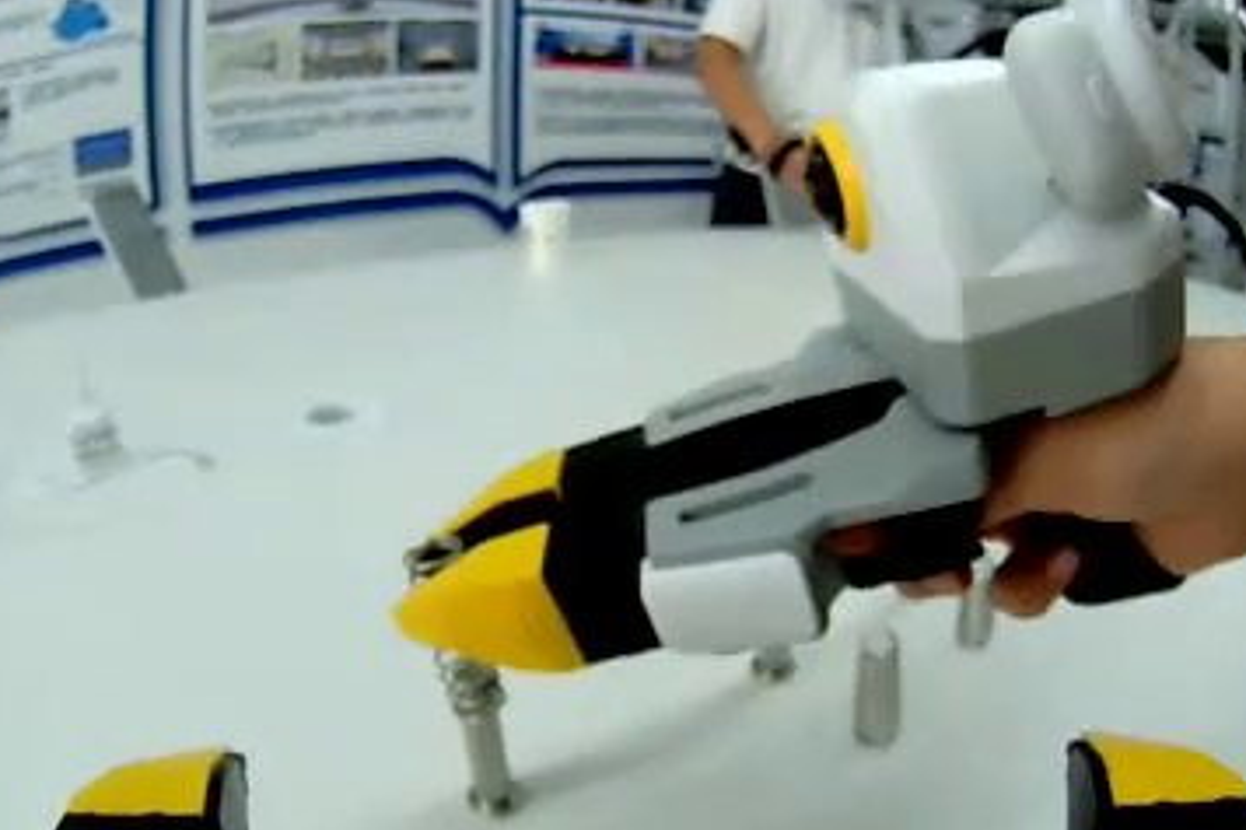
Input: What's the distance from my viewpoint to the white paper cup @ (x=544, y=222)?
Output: approx. 39 in
